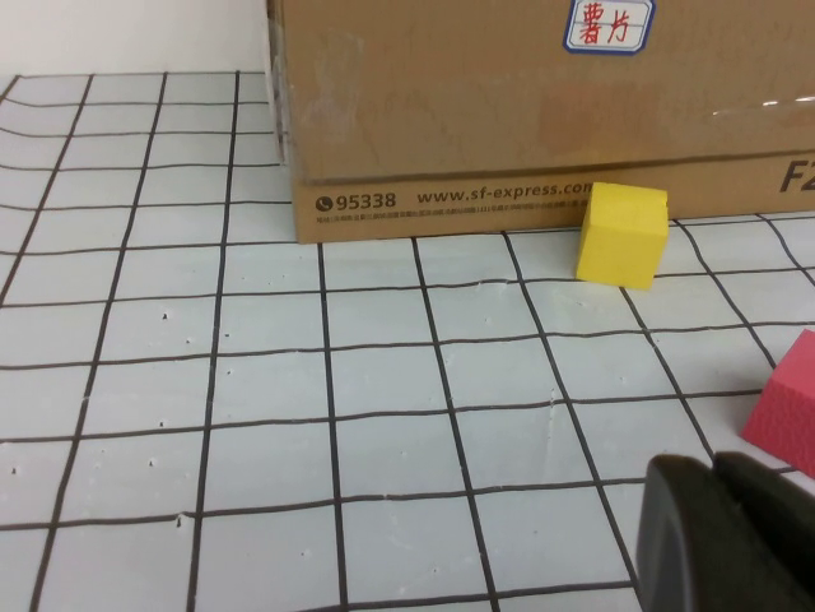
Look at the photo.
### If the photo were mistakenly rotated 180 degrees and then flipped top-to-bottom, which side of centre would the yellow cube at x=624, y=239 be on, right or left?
Left

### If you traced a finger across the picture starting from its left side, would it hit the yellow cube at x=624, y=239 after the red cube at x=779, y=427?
No

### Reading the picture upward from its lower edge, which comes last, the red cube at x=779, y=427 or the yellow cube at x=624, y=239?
The yellow cube

